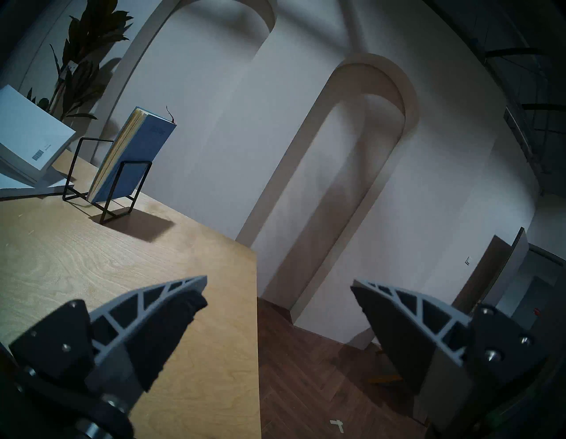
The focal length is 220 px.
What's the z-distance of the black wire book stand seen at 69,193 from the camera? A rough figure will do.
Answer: 41 centimeters.
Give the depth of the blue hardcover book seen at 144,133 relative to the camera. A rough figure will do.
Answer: 37 centimeters.
